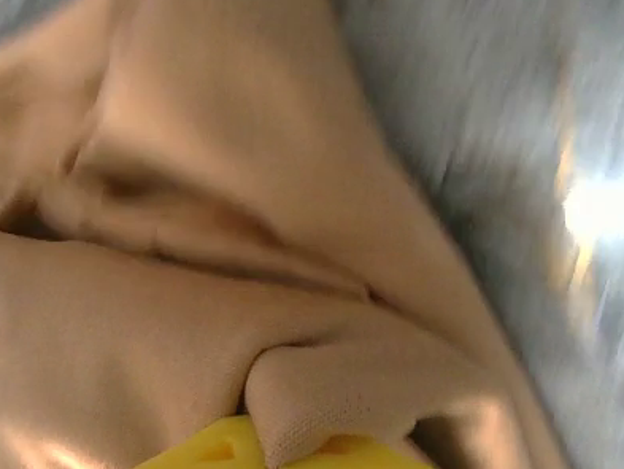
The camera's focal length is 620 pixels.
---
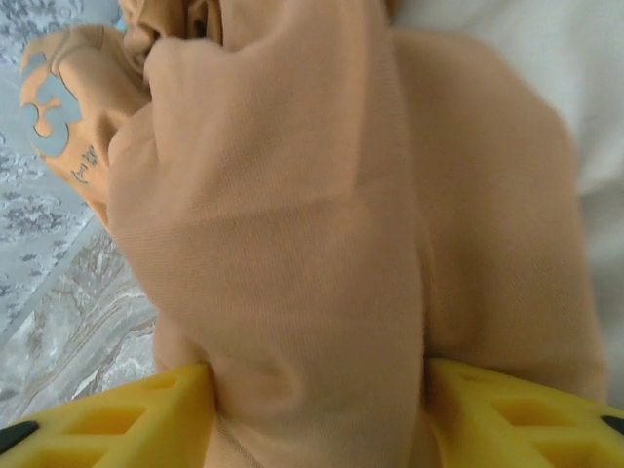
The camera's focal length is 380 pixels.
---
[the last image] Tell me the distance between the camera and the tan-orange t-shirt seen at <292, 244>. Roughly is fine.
It's about 71 mm away.
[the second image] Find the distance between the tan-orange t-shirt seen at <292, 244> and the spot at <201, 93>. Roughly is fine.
Roughly 39 mm in a straight line.
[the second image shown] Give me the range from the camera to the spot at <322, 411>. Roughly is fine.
The camera is 75 mm from the spot at <322, 411>.
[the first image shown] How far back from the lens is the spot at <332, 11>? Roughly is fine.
About 88 mm.
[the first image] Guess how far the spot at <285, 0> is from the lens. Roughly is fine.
It's 86 mm away.
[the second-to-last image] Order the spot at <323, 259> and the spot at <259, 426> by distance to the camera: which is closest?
The spot at <259, 426>, I think.
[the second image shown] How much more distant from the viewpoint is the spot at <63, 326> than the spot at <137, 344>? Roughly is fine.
By about 53 mm.
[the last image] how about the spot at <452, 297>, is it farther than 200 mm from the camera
nope
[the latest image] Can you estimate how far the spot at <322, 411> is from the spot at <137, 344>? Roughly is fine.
Estimated: 297 mm.
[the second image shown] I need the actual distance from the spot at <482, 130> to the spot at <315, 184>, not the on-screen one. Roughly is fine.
approx 43 mm
